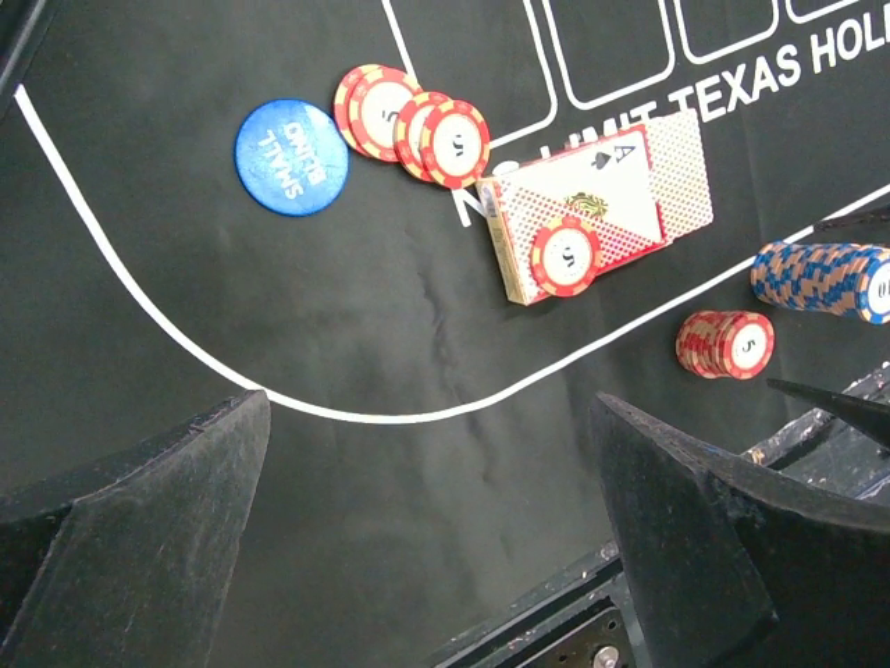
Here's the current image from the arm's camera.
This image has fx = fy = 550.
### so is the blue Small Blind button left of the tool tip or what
Yes

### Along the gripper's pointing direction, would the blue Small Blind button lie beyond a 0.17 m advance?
No

